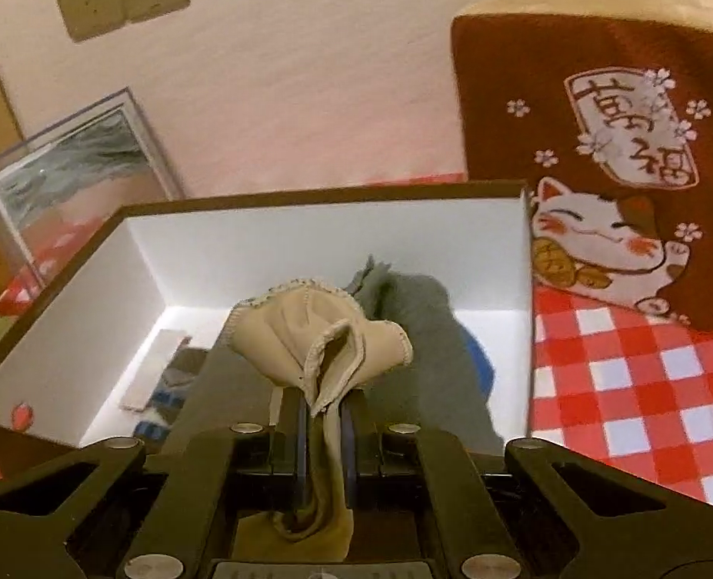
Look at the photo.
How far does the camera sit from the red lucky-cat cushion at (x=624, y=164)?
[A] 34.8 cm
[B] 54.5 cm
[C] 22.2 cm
A
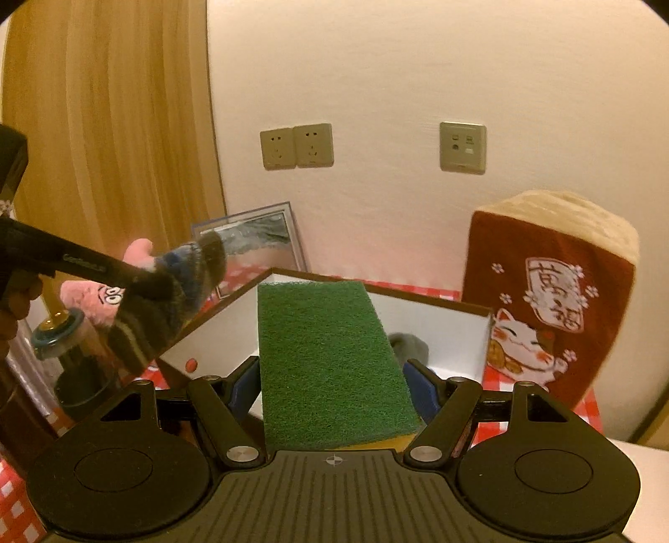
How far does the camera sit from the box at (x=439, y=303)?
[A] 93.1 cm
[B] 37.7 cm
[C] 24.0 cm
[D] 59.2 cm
B
